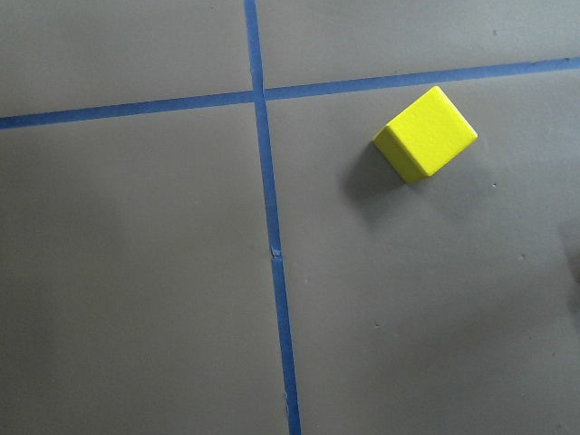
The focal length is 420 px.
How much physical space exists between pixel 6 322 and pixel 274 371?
22.5 centimetres

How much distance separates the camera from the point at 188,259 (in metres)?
0.35

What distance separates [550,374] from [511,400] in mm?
39

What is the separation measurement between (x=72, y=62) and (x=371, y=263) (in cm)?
30.1

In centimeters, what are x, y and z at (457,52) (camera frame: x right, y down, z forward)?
(14.0, -14.1, 35.4)

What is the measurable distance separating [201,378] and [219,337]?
0.120 feet

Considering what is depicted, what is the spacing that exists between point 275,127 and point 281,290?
0.447 feet

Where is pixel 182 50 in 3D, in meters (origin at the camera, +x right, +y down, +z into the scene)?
(-0.090, -0.142, 0.353)

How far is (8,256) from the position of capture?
349mm

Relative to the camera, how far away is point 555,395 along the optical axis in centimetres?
35.0

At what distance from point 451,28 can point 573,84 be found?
4.46 inches

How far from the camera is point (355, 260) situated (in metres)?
0.35

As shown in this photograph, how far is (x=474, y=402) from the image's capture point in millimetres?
350

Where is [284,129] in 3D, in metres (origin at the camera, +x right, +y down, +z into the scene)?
(-0.005, -0.076, 0.352)

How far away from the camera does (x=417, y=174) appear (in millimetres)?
318

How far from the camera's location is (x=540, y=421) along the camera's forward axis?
35.0 centimetres

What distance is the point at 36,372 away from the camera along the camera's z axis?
0.35 metres

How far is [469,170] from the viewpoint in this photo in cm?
35.3
